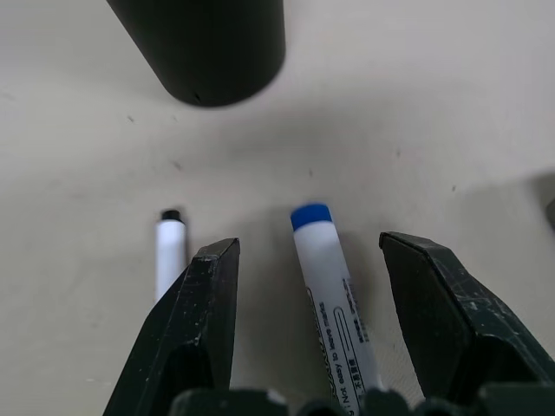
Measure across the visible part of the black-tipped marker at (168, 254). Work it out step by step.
True span ≈ 1.1 cm
Edge pixels: (155, 254), (187, 254)
Apparent span = 187 - 155 = 32 px
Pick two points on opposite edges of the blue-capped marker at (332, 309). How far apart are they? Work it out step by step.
True span ≈ 1.3 cm
Edge pixels: (315, 314), (357, 303)
Apparent span = √((357 - 315)² + (314 - 303)²) = 43 px
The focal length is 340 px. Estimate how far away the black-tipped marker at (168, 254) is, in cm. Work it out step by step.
Distance from the camera = focal length · true span / apparent span = 340 · 1.1 / 32 = 11.7 cm
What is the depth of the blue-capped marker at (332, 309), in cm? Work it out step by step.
Distance from the camera = focal length · true span / apparent span = 340 · 1.3 / 43 = 10.3 cm
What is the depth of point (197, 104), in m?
0.154
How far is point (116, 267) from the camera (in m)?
0.126
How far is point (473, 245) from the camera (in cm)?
11.8
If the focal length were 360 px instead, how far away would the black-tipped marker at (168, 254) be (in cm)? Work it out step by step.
Distance from the camera = focal length · true span / apparent span = 360 · 1.1 / 32 = 12.4 cm
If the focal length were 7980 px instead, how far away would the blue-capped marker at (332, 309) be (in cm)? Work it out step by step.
Distance from the camera = focal length · true span / apparent span = 7980 · 1.3 / 43 = 241.3 cm
